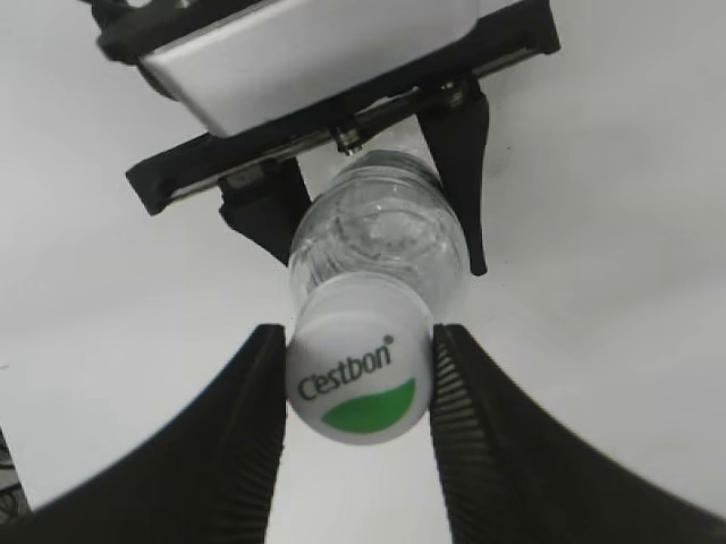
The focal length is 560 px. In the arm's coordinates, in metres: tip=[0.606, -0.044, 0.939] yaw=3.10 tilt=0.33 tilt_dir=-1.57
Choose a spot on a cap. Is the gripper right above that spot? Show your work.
Cap: pixel (360, 377)
Where the gripper would land: (360, 368)
Gap right in the picture ≈ 0.000 m
Gap up in the picture ≈ 0.004 m
Picture right, in the arm's axes = (cos(yaw), sin(yaw)) = (cos(3.10), sin(3.10)) = (-0.999, 0.042)
Picture up, in the arm's axes = (-sin(yaw), cos(yaw)) = (-0.042, -0.999)
Move = gap right * picture right + gap up * picture up = 0.000 * (-0.999, 0.042) + 0.004 * (-0.042, -0.999) = (0.000, -0.004) m
Target = tip + move = (0.606, -0.044) + (0.000, -0.004) = (0.606, -0.048) m
Length of the move = sqrt(0.000^2 + (-0.004)^2) = 0.004 m
Lined up (within 0.02 m)? 0.004 < 0.02, so yes
